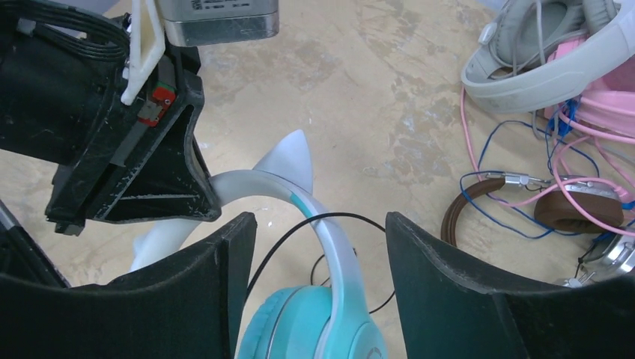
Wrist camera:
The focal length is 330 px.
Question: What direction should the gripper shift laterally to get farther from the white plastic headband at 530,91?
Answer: Left

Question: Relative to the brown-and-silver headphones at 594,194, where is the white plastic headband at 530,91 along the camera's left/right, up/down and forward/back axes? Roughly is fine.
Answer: 74 millimetres to the left; 106 millimetres up; 9 millimetres back

